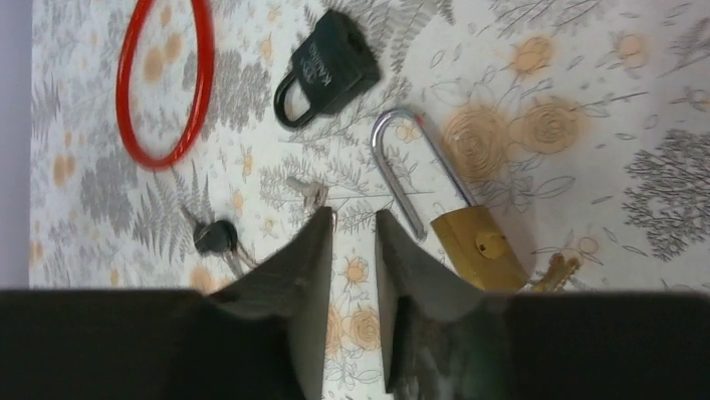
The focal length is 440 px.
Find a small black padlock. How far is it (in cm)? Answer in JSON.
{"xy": [335, 68], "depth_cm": 27.5}
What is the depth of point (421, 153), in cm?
26.8
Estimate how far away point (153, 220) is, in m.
0.45
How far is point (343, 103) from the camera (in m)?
0.29
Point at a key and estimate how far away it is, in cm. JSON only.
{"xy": [312, 189], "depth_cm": 32.0}
